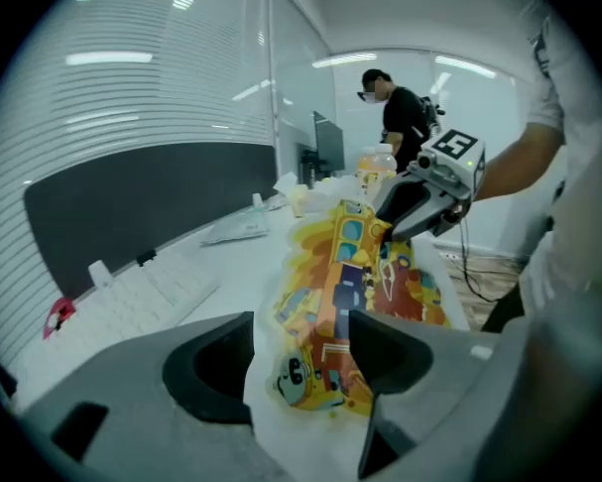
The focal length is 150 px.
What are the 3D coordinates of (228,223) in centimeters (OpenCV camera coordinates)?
(-20.9, -5.0, 40.7)

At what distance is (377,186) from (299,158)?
0.733 metres

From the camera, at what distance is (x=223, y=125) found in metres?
0.414

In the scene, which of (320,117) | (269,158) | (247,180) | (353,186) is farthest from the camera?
(320,117)

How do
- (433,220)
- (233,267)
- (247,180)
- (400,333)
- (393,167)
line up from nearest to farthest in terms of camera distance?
(400,333)
(433,220)
(233,267)
(393,167)
(247,180)

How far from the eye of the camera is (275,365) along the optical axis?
10.8cm

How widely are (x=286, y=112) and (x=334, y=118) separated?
114.0 cm

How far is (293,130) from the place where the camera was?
2.584 ft

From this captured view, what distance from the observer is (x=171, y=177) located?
0.291 meters

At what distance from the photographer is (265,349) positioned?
121 millimetres

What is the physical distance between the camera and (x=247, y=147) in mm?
492

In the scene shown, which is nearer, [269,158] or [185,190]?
[185,190]

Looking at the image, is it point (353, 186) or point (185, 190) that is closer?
point (185, 190)

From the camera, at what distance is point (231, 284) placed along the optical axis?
20.7 cm

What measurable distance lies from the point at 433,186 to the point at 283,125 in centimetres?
82.0

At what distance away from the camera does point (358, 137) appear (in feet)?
4.889

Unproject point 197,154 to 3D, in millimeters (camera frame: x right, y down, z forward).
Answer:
(-292, -245, 340)

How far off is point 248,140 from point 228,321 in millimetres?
668

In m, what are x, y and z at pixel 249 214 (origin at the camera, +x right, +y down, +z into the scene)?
(-0.168, -0.085, 0.468)

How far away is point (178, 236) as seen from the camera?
13.46 inches

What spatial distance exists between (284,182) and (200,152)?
1.103 feet

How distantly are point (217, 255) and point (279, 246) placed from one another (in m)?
0.127

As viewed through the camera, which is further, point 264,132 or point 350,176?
point 264,132
